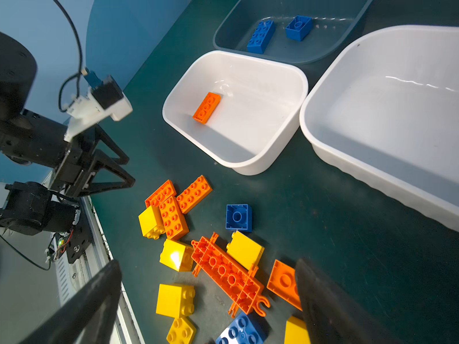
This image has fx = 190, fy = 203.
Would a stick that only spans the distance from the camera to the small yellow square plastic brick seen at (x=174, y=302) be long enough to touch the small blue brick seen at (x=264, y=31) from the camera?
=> no
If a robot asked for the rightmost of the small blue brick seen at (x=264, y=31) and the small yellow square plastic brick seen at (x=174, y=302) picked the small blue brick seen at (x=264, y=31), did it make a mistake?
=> no
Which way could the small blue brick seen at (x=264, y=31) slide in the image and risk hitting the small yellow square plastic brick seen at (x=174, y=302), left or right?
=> left
